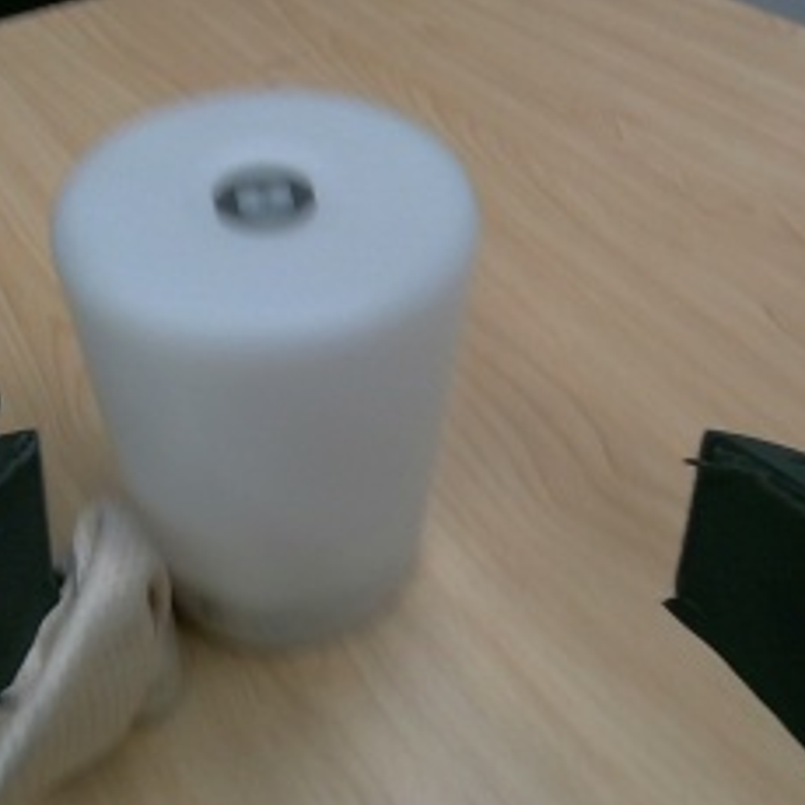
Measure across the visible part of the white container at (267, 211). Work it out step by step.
Actual size ≈ 13.1 cm
Edge pixels: (224, 97), (378, 603)
Apparent size = √((378 - 224)² + (603 - 97)²) = 529 px
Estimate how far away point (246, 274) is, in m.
0.130
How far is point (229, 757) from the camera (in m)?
0.195
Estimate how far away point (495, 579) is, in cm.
22.4
